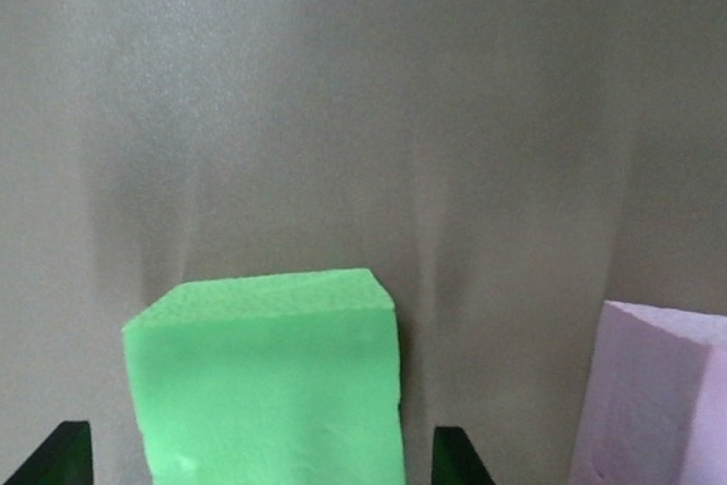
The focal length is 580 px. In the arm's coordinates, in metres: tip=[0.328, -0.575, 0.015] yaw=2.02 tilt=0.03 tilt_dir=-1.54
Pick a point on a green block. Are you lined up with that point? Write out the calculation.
Green block: pixel (273, 418)
Going straight down, the gripper lands at: (263, 456)
Offset right in the image ≈ 0.006 m
Offset up in the image ≈ 0.027 m
Image right, in the arm's axes = (cos(yaw), sin(yaw)) = (cos(2.02), sin(2.02)) = (-0.434, 0.901)
Image up, in the arm's axes = (-sin(yaw), cos(yaw)) = (-0.901, -0.434)
Move = offset right · image right + offset up · image up = 0.006 · (-0.434, 0.901) + 0.027 · (-0.901, -0.434) = (-0.027, -0.006) m
Goal = tip + move = (0.328, -0.575) + (-0.027, -0.006) = (0.301, -0.581) m
Length of the move = √((-0.027)² + (-0.006)²) = 0.028 m
Lined up (within 0.02 m)? 0.028 ≥ 0.02, so no
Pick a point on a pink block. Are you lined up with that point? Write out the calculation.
Pink block: pixel (684, 440)
Going straight down, the gripper lands at: (263, 456)
Offset right in the image ≈ 0.099 m
Offset up in the image ≈ 0.017 m
Image right, in the arm's axes = (cos(yaw), sin(yaw)) = (cos(2.02), sin(2.02)) = (-0.434, 0.901)
Image up, in the arm's axes = (-sin(yaw), cos(yaw)) = (-0.901, -0.434)
Move = offset right · image right + offset up · image up = 0.099 · (-0.434, 0.901) + 0.017 · (-0.901, -0.434) = (-0.058, 0.082) m
Goal = tip + move = (0.328, -0.575) + (-0.058, 0.082) = (0.270, -0.493) m
Length of the move = √((-0.058)² + 0.082²) = 0.100 m
Lined up (within 0.02 m)? 0.100 ≥ 0.02, so no
